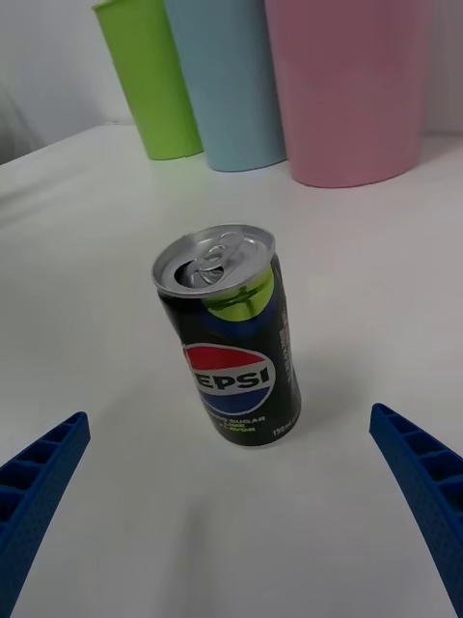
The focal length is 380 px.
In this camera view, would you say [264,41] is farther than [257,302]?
Yes

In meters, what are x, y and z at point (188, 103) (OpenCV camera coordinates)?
(-0.060, -0.323, 0.584)

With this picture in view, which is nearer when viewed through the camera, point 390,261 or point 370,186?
point 390,261

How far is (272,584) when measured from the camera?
0.491ft

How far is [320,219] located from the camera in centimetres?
37.1

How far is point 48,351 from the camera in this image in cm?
30.2

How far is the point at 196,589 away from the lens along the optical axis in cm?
15.4

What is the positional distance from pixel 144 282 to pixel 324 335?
17.9cm

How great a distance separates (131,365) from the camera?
267 millimetres

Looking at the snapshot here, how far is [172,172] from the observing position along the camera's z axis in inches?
23.23

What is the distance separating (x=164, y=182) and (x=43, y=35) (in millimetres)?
857

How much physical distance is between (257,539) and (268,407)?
0.185ft

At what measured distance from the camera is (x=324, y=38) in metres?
0.332

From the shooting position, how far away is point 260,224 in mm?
391

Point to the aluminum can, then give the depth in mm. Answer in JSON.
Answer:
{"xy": [229, 333], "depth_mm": 148}

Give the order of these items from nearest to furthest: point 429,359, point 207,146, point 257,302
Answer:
point 257,302 → point 429,359 → point 207,146

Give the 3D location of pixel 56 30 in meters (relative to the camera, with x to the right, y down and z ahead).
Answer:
(-0.449, -0.739, 0.984)

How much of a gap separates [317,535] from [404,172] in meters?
0.387
